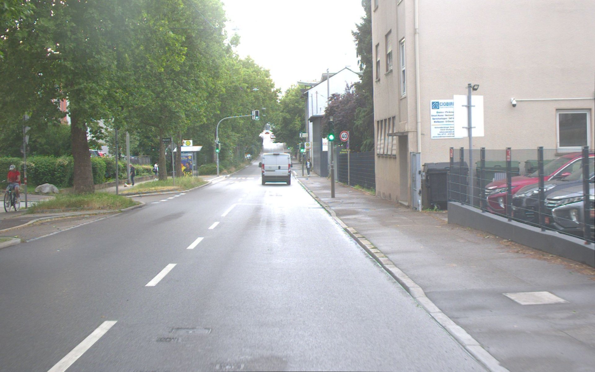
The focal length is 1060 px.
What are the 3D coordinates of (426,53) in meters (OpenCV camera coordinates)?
(4.07, -3.95, 32.90)

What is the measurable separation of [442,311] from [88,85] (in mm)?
24043

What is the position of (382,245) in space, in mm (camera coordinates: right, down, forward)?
(1591, 1133, 19324)

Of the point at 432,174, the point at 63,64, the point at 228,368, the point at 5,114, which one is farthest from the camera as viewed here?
the point at 63,64

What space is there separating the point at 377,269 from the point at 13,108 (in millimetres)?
22582

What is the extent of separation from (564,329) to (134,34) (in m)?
29.6

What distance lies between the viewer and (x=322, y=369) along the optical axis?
8191mm

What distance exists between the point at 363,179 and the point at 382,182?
1162 centimetres

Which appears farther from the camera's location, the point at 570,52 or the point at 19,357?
the point at 570,52

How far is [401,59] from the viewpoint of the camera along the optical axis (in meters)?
39.1

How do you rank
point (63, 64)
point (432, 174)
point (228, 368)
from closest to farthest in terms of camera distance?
point (228, 368) < point (432, 174) < point (63, 64)

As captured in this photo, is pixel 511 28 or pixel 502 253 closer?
pixel 502 253

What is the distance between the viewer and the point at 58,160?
60.3 meters

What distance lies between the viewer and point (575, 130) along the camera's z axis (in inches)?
1410

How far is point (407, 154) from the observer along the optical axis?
36.4 meters

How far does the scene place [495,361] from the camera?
8403 millimetres

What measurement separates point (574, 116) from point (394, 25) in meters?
7.89

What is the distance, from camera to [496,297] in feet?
39.3

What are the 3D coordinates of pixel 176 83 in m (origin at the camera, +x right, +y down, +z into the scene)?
(-6.68, -5.48, 59.39)

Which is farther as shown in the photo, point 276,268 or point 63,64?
point 63,64

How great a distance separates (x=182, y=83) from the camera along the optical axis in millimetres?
59971

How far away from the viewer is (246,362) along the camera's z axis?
841cm

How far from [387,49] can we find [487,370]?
36.3m
